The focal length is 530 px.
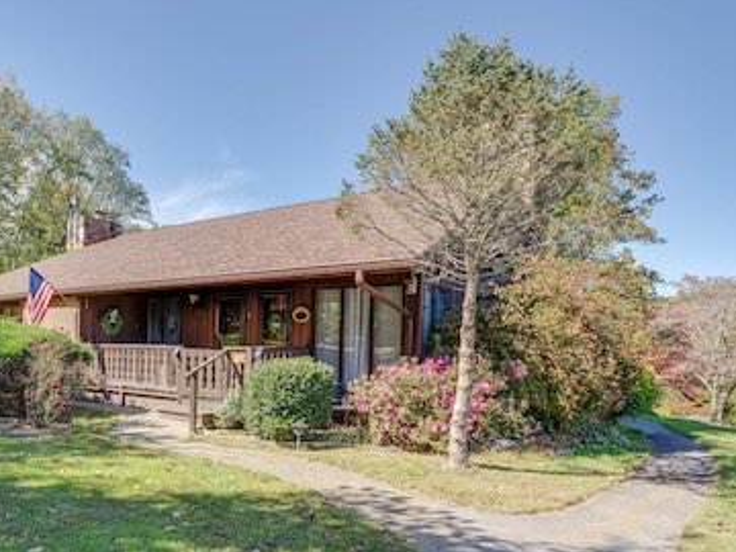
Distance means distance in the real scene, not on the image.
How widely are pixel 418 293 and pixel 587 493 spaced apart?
15.5 ft

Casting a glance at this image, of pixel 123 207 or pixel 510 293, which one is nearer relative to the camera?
pixel 510 293

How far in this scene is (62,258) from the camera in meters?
19.9

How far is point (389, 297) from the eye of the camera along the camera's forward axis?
10.9m

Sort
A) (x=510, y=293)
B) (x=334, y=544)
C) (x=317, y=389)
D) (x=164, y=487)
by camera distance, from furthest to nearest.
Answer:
1. (x=510, y=293)
2. (x=317, y=389)
3. (x=164, y=487)
4. (x=334, y=544)

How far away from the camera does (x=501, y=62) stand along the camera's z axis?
899 centimetres

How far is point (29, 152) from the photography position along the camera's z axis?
3167 cm

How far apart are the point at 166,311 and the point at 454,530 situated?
11.7 metres

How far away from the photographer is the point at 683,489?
805cm

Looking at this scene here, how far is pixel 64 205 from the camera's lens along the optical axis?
33440mm

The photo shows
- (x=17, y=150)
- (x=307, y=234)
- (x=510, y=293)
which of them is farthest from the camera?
(x=17, y=150)

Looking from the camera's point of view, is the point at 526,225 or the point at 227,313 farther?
the point at 227,313

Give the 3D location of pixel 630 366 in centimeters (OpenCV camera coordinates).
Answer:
(573, 212, 1262)

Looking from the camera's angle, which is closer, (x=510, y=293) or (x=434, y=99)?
(x=434, y=99)

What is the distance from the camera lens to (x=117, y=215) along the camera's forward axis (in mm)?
36732

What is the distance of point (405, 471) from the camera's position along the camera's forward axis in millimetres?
7372

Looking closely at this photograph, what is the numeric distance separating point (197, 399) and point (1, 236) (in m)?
30.5

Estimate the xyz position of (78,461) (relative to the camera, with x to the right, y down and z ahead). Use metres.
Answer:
(-3.92, 2.50, 6.46)

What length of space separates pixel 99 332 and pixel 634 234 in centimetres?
1604

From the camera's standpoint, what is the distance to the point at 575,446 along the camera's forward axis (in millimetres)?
10461

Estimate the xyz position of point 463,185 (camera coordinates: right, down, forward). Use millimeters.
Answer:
(1223, -1185, 7685)

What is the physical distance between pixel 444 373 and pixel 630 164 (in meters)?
11.1

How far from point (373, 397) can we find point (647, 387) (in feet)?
44.4
